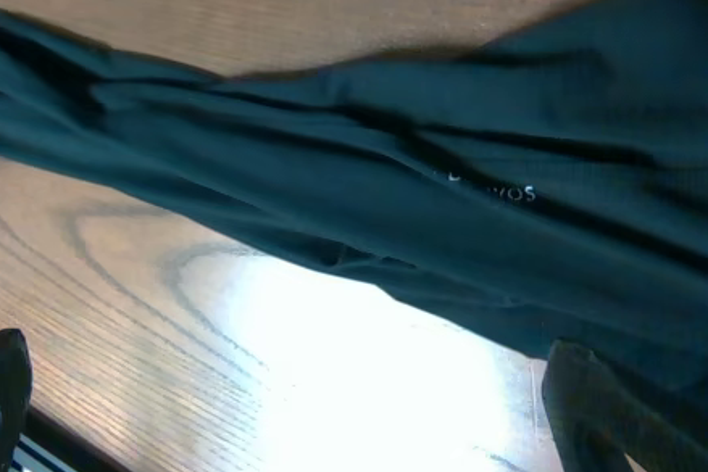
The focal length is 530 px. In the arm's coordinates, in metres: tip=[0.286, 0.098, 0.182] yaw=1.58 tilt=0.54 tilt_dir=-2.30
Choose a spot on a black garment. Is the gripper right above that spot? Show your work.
Black garment: pixel (552, 181)
Going straight down, the gripper lands at: (435, 233)
Error right in the picture ≈ 0.049 m
Error up in the picture ≈ 0.027 m
Picture right, in the arm's axes = (cos(yaw), sin(yaw)) = (cos(1.58), sin(1.58)) = (-0.009, 1.000)
Picture up, in the arm's axes = (-sin(yaw), cos(yaw)) = (-1.000, -0.009)
Move = error right × picture right + error up × picture up = 0.049 × (-0.009, 1.000) + 0.027 × (-1.000, -0.009) = (-0.027, 0.049) m
Goal = tip + move = (0.286, 0.098) + (-0.027, 0.049) = (0.259, 0.147) m
Distance to move = √((-0.027)² + 0.049²) = 0.056 m
Lined up (within 0.02 m)? 0.056 ≥ 0.02, so no
